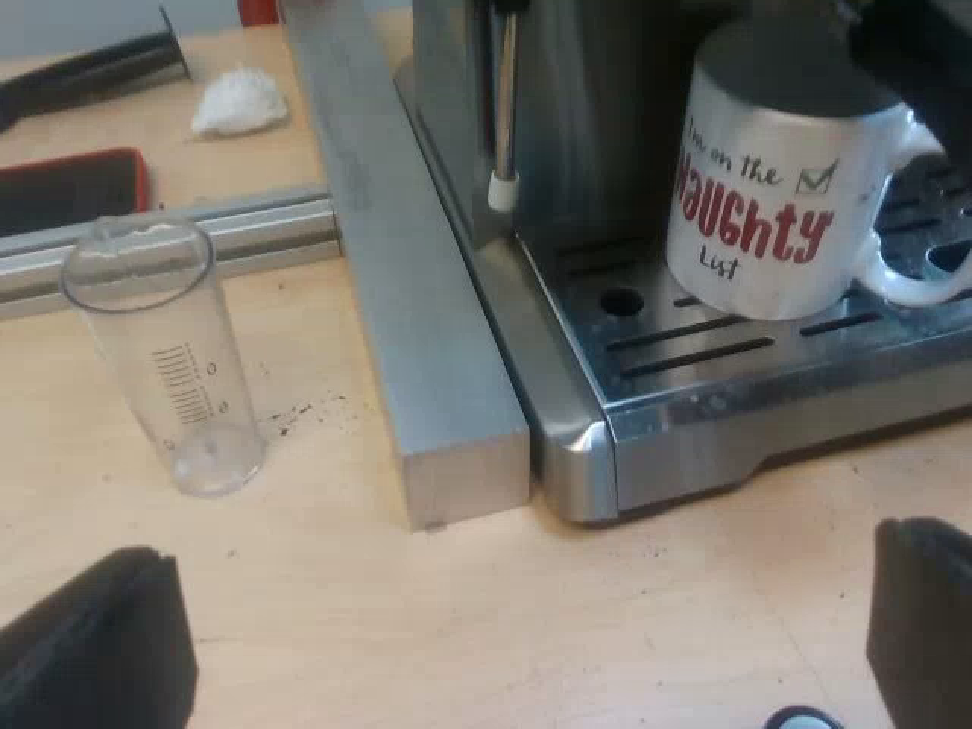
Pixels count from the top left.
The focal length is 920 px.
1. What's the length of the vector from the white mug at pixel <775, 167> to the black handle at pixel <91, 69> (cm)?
Somewhere around 48.2 cm.
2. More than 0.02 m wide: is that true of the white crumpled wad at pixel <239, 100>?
yes
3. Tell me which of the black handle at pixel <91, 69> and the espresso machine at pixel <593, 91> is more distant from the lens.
I'd go with the black handle.
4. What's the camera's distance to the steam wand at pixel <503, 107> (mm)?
Maybe 369 mm.
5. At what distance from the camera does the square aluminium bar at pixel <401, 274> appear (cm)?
It's roughly 41.6 cm from the lens.
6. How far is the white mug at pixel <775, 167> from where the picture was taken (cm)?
Looks like 32.7 cm.
